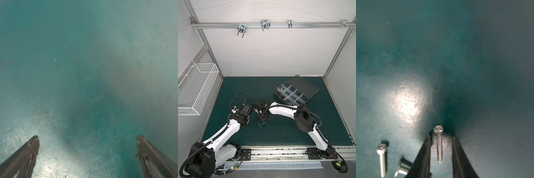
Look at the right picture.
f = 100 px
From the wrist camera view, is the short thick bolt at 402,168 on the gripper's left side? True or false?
true
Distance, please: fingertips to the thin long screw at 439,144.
around 0.3 centimetres
